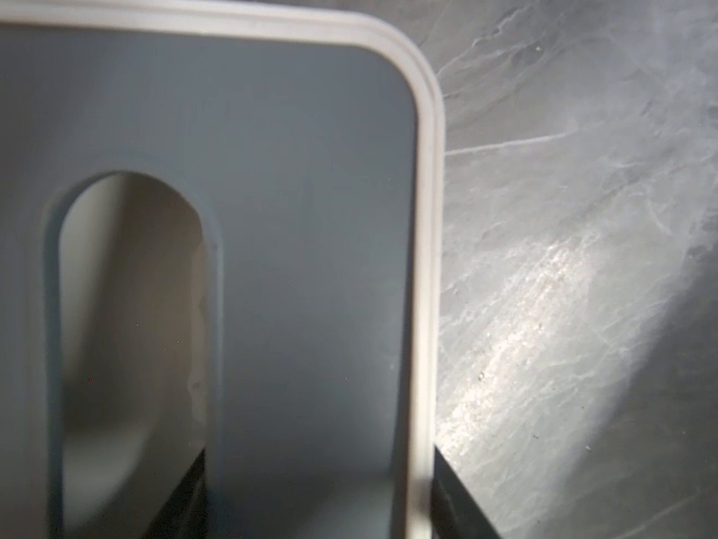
**Question:** Is it the case that the point at [578, 226] is closer to the camera than the point at [146, 2]? Format: JSON
**Answer:** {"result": false}

**Question:** Guess how far the point at [636, 387] is from the lens. Answer in cm. A rough figure will do. Format: JSON
**Answer:** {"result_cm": 16}

**Question:** Quick one: the point at [627, 259] nearer the lens than the point at [301, 50]? Format: JSON
**Answer:** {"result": false}

**Question:** quick q: the point at [181, 85] farther from cam than the point at [672, 13]? Format: JSON
**Answer:** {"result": false}

**Question:** How far is the point at [578, 226] to the point at [301, 50] in cm? A rough figure will do. Format: JSON
**Answer:** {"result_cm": 13}

